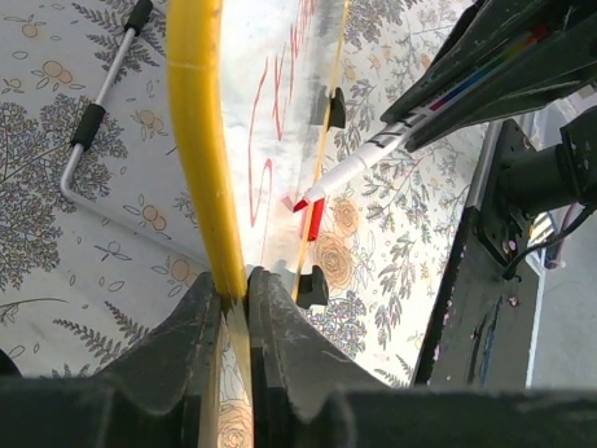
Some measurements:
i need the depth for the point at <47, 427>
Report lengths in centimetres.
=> 3.1 centimetres.
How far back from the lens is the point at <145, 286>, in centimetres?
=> 29.6 centimetres.
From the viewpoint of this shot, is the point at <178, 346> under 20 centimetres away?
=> Yes.
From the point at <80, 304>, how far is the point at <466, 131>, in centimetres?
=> 46.5 centimetres.
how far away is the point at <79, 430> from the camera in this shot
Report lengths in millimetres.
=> 32 millimetres.
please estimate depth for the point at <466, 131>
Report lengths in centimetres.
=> 60.8 centimetres.
